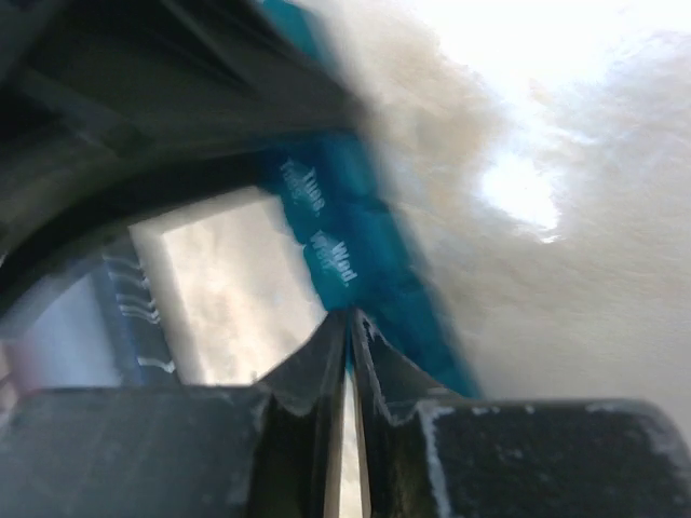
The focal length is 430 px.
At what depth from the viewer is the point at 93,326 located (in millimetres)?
413

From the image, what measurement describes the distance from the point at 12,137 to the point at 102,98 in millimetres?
18

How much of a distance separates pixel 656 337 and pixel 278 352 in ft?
0.563

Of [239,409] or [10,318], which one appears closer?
[239,409]

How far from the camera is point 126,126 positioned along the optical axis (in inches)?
3.38

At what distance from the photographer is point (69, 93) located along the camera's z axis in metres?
0.082

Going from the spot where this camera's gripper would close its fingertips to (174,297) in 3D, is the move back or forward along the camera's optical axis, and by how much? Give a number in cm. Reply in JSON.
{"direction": "forward", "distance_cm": 15.0}

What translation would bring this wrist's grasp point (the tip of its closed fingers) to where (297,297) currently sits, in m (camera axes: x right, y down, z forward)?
(-0.026, -0.002, 0.060)

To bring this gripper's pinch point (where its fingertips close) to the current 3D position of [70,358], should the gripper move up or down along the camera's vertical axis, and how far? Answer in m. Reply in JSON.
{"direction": "down", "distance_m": 0.093}

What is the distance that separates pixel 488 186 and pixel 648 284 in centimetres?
5.2

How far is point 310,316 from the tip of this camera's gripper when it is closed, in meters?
0.060

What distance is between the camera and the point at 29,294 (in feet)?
0.396

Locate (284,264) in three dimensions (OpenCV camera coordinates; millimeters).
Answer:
(-34, 0, 211)

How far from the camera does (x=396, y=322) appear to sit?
0.469 feet

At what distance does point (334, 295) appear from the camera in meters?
0.156

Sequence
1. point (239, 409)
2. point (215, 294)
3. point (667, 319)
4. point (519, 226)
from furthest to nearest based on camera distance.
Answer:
point (215, 294)
point (519, 226)
point (667, 319)
point (239, 409)

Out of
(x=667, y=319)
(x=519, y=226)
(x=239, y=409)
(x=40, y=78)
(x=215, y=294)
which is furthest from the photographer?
(x=215, y=294)

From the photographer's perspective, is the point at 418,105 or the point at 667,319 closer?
the point at 667,319

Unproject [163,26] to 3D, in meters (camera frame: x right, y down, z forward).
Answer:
(-0.048, -0.060, 0.105)

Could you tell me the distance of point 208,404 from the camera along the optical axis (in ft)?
0.108

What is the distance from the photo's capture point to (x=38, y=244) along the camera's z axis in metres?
0.119

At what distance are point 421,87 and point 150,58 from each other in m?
0.083

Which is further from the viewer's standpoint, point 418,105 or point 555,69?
point 418,105

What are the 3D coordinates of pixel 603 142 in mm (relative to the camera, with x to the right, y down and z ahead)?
(66, -32, 111)

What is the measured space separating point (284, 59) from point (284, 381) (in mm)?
96

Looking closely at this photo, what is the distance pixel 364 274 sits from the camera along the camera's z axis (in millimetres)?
146

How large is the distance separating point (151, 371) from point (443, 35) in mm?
327
